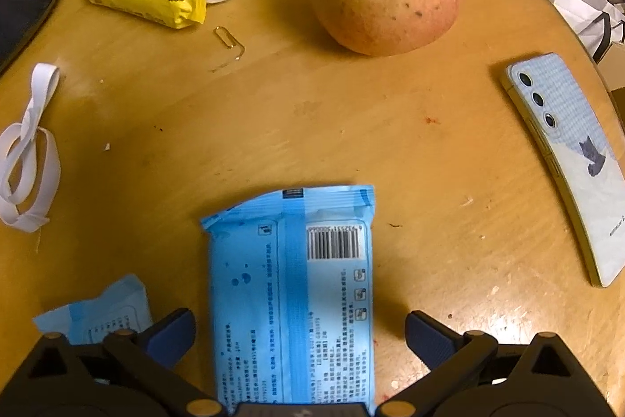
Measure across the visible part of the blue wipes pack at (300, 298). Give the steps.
Physical size ~ 7.1 cm
Endpoints: (209, 299), (372, 298)
Size in pixels = sqrt((372 - 209)**2 + (299 - 298)**2) = 163 px
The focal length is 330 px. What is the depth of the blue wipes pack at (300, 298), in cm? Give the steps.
Distance = focal length * physical size / size in pixels = 330 * 7.1 / 163 = 14.4 cm
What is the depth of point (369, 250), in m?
0.14
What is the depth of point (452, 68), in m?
0.17
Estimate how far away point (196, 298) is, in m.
0.15
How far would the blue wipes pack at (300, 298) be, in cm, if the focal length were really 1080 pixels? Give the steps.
Distance = focal length * physical size / size in pixels = 1080 * 7.1 / 163 = 47.0 cm
